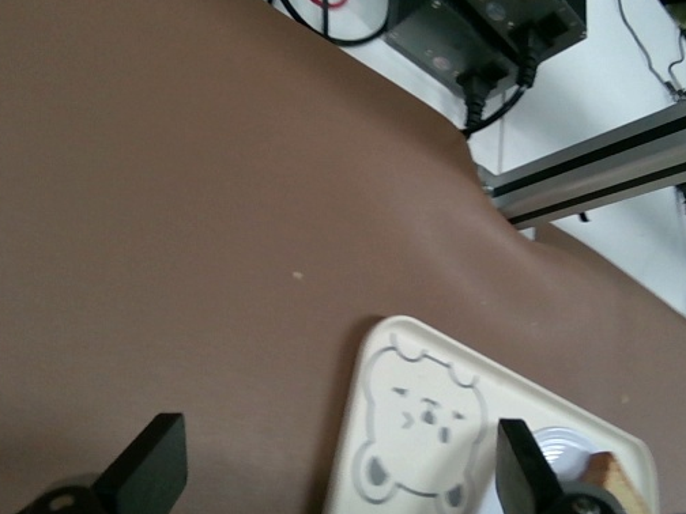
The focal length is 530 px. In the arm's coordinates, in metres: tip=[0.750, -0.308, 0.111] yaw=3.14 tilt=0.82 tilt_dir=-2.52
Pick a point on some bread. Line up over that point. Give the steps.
Bread: pixel (606, 473)
Going straight down, the gripper lands at: (194, 447)
Offset right in the image: about 0.277 m
Offset up in the image: about -0.024 m
Image right, in the arm's axes = (cos(yaw), sin(yaw)) = (cos(3.14), sin(3.14)) = (-1.000, 0.002)
Image up, in the arm's axes = (-sin(yaw), cos(yaw)) = (-0.002, -1.000)
Move = offset right * image right + offset up * image up = 0.277 * (-1.000, 0.002) + (-0.024) * (-0.002, -1.000) = (-0.277, 0.025) m
New position = tip + move = (0.750, -0.308) + (-0.277, 0.025) = (0.473, -0.283) m
Distance to move = sqrt((-0.277)^2 + 0.025^2) = 0.278 m
Already lined up (within 0.02 m)? 0.278 >= 0.02, so no
